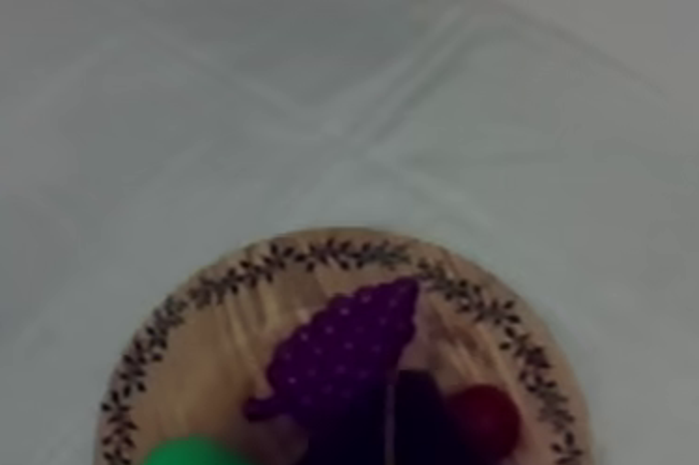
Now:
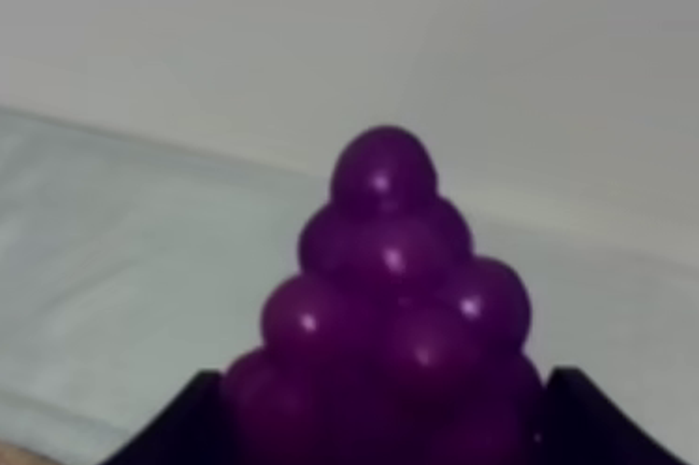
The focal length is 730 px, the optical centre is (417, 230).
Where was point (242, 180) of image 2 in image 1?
[686, 118]
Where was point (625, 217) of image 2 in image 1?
out of view
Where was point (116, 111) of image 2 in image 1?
[592, 27]
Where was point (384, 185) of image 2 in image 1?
moved
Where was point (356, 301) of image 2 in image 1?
moved
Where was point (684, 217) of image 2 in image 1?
out of view
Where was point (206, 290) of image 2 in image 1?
[649, 191]
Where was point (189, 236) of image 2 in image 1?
[640, 145]
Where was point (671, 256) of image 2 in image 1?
out of view
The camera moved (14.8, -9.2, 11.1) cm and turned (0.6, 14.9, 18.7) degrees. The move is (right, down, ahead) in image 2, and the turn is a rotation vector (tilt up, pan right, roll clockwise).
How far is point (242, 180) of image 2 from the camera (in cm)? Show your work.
In image 1: (686, 118)
Lens distortion: too large to triangulate
Estimated depth ≈ 47.8 cm
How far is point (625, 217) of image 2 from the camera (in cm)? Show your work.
In image 1: out of view, so can't triangulate
Estimated depth ≈ 46.4 cm
